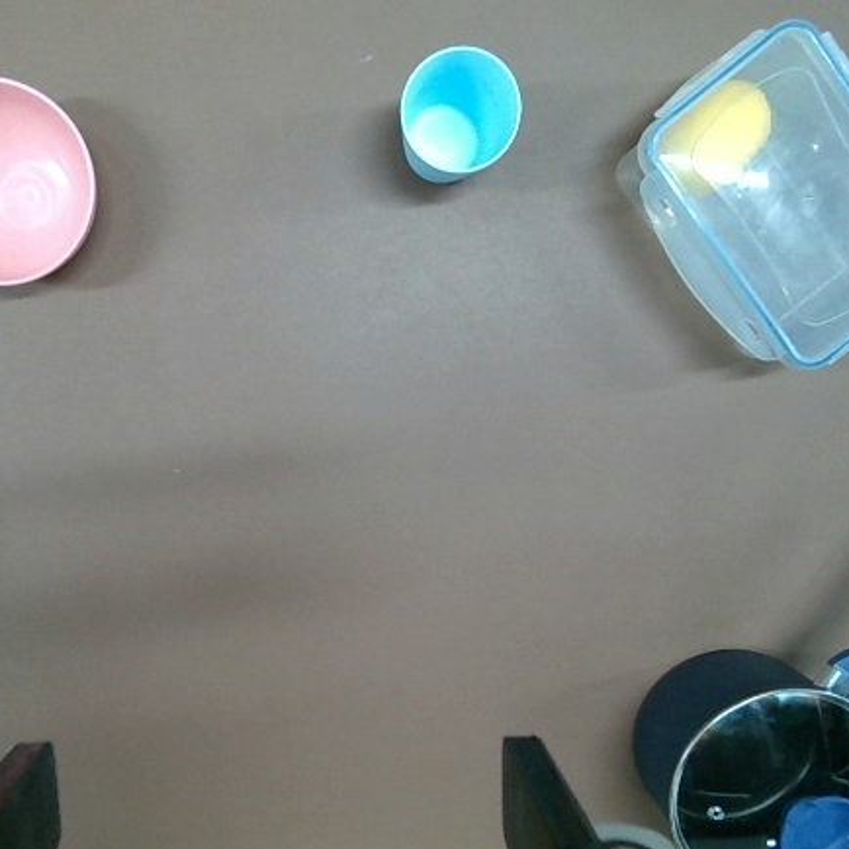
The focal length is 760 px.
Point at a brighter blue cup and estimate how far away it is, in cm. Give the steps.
Location: (460, 96)
Edges: (461, 47), (461, 177)
Size in pixels = 177 - 47 = 130 px
Real size: about 9.1 cm
Depth = focal length * real size / size in pixels = 760 * 9.1 / 130 = 53.2 cm
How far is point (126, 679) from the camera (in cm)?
62.4
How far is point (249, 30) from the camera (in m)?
0.54
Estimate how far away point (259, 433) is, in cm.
59.0
